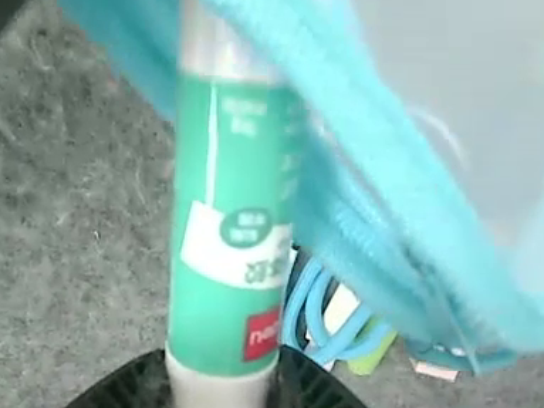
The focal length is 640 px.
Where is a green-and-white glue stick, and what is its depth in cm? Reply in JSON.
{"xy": [239, 122], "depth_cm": 9.9}
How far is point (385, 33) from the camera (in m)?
0.199
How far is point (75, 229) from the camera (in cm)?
22.3
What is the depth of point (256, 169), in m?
0.101
